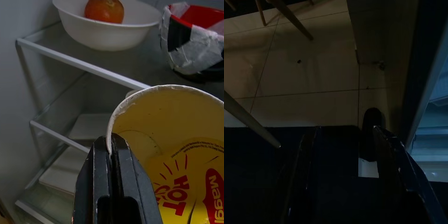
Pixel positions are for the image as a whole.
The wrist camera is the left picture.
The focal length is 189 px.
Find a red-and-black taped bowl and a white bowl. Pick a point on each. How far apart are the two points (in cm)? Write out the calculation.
Red-and-black taped bowl: at (202, 38), depth ≈ 19.0 cm
White bowl: at (104, 28), depth ≈ 23.2 cm
Gap across the image ≈ 10.0 cm
Depth gap = 23.2 - 19.0 = 4.2 cm
Distance = sqrt(gap across the image^2 + depth gap^2) = sqrt(10.0^2 + 4.2^2) = 10.8 cm
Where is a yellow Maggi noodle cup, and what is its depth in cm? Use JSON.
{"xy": [174, 140], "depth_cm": 14.1}
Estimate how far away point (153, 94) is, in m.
0.11
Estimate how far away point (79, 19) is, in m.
0.24
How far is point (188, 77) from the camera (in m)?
0.23
